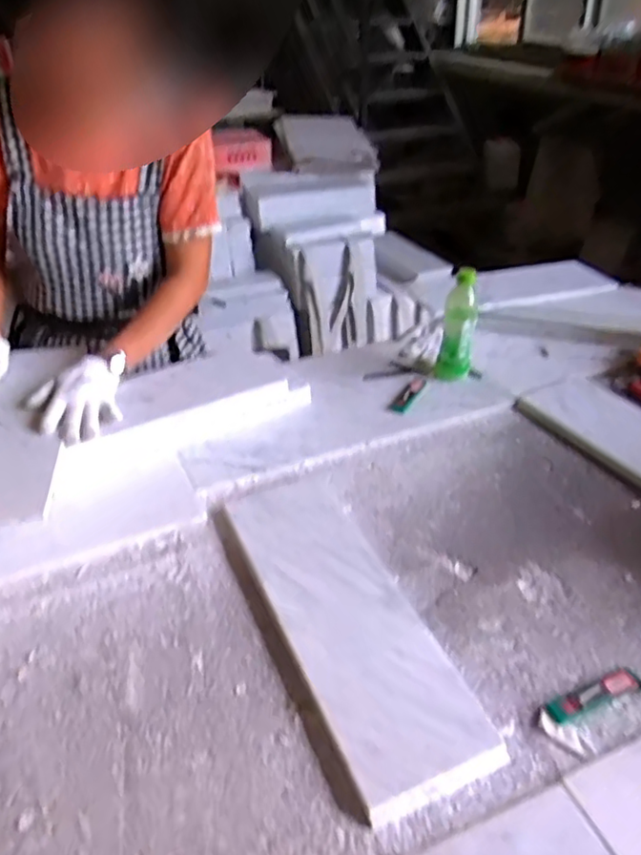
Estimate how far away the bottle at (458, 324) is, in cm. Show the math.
Opposite edges: (469, 267), (450, 381)
Actual span ~ 21.4 cm
Span in the image = sqrt((469 - 450)**2 + (381 - 267)**2) = 116 px
Focal length ~ 640 px
Depth = focal length * actual span / span in the image = 640 * 21.4 / 116 = 118.1 cm
